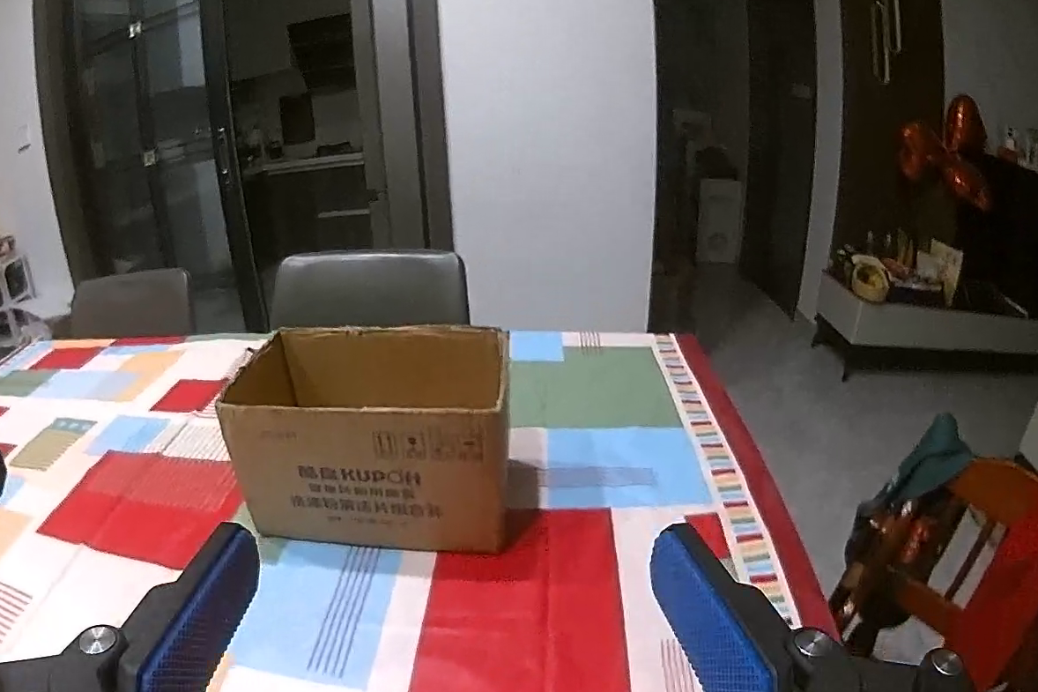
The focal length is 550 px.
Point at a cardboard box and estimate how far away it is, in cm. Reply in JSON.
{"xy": [356, 435], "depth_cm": 40.5}
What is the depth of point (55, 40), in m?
1.377
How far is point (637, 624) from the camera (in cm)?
37.4
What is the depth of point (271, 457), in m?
0.428
